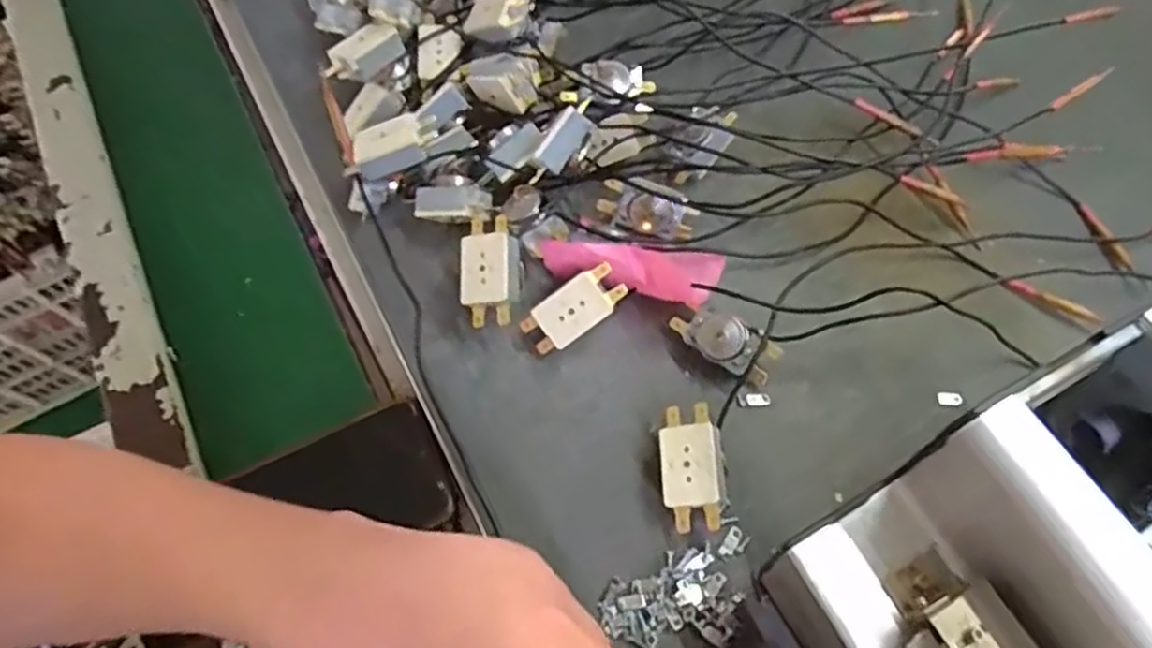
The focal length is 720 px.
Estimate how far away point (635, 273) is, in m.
0.394
